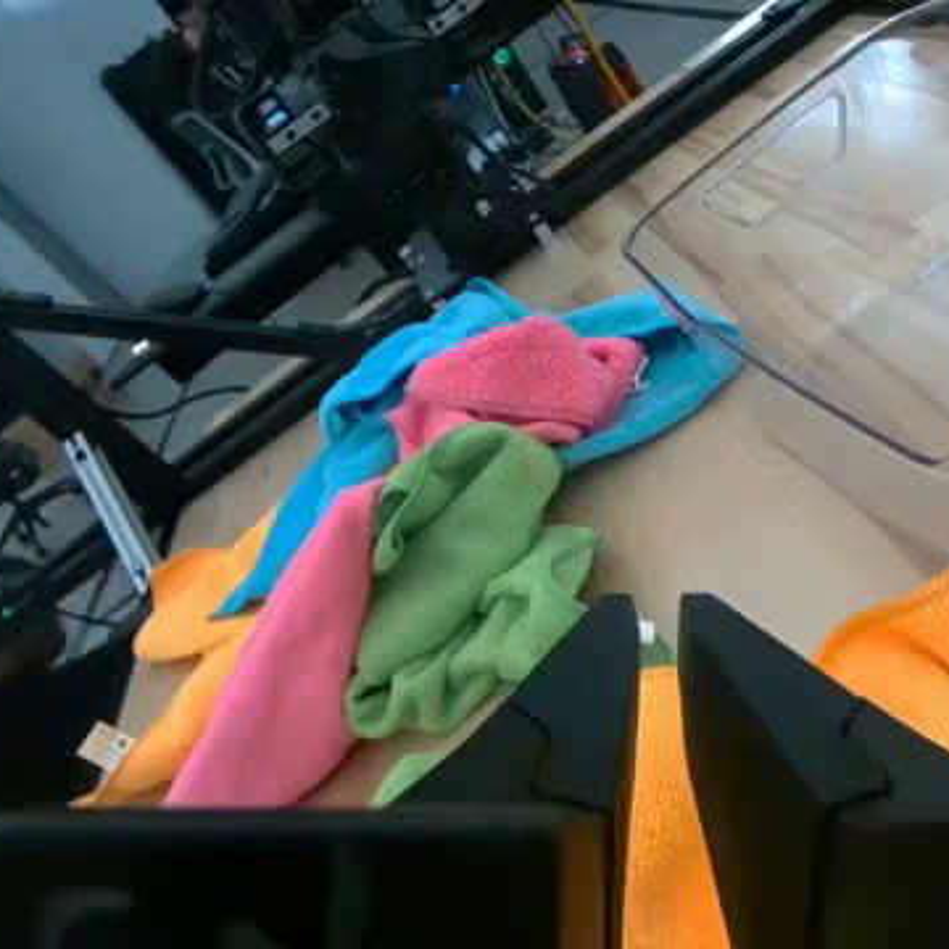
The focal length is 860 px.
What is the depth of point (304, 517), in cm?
53.5
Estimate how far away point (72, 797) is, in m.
0.508
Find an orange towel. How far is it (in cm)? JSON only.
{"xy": [947, 657], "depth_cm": 23.4}
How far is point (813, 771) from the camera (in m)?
0.065
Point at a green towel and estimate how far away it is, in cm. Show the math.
Pixel: (478, 570)
Edge pixels: (454, 725), (503, 426)
Span in pixels = √((503 - 454)² + (725 - 426)²) = 303 px
Actual span ≈ 13.1 cm
Distance = focal length · actual span / span in pixels = 860 · 13.1 / 303 = 37.2 cm
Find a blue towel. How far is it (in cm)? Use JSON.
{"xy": [689, 367], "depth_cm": 45.0}
